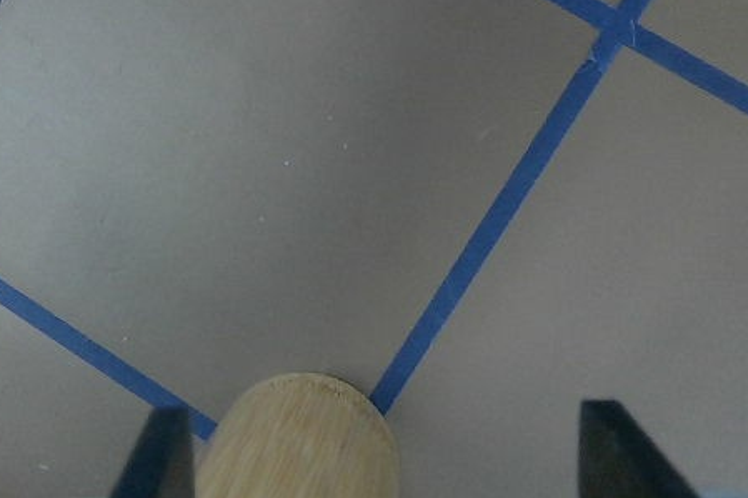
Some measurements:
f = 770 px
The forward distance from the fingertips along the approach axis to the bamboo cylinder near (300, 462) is 0.087 m.
